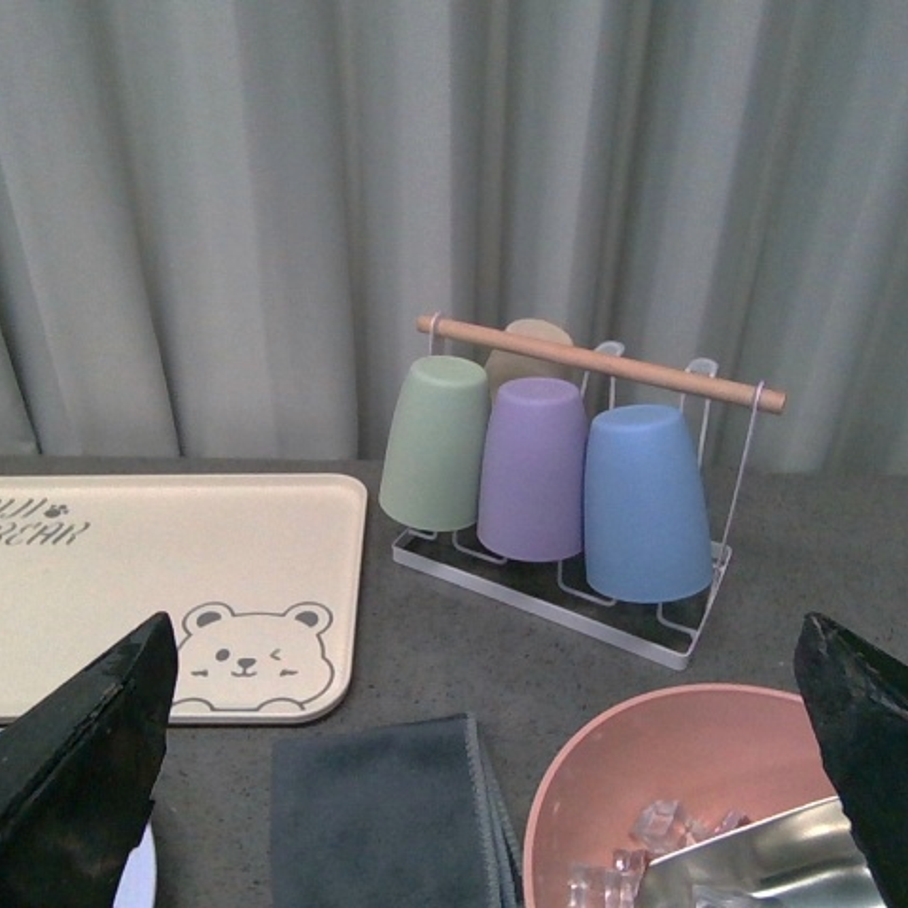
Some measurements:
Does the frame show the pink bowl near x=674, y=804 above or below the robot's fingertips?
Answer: below
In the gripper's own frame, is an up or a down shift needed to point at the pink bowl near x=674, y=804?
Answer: down
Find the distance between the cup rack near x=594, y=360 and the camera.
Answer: approx. 49.5 centimetres
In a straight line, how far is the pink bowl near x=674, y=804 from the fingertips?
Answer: approx. 31.2 centimetres
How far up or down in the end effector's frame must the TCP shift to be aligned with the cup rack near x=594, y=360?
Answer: down by 11.9 centimetres
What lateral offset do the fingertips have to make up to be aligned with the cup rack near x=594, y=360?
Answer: right by 11.2 centimetres
